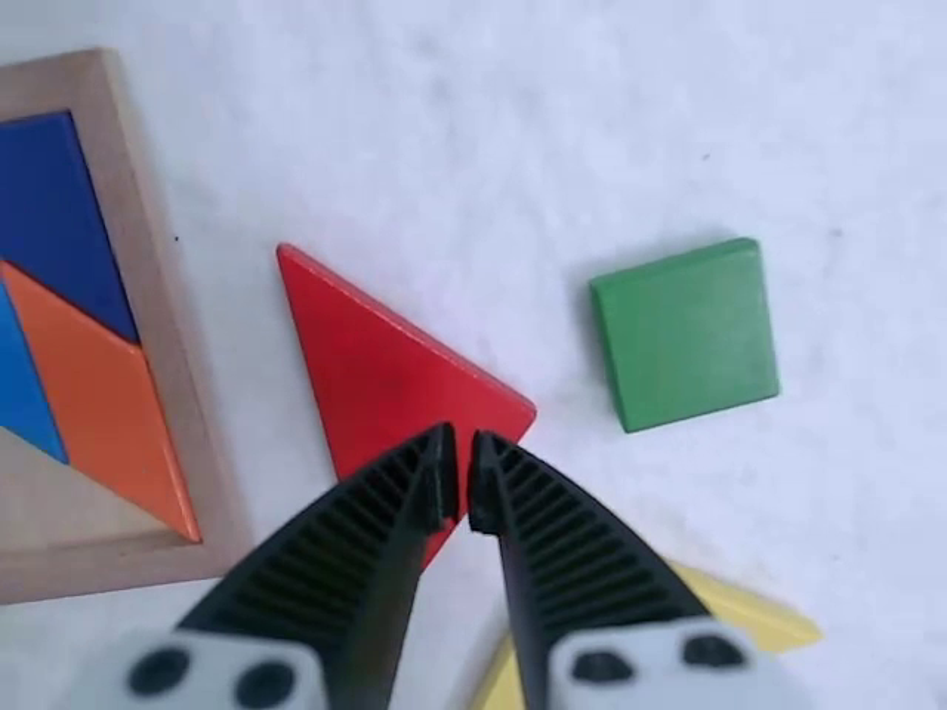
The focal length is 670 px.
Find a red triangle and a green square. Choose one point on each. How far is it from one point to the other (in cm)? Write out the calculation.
Red triangle: pixel (388, 370), depth ≈ 14.9 cm
Green square: pixel (687, 333), depth ≈ 14.4 cm
Difference in the image plane ≈ 6.6 cm
Depth difference = 14.9 − 14.4 = 0.5 cm
Distance = √(difference in the image plane² + depth difference²) = √(6.6² + 0.5²) = 6.6 cm
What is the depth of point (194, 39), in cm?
14.0
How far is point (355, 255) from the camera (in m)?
0.151
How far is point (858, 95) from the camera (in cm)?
14.0
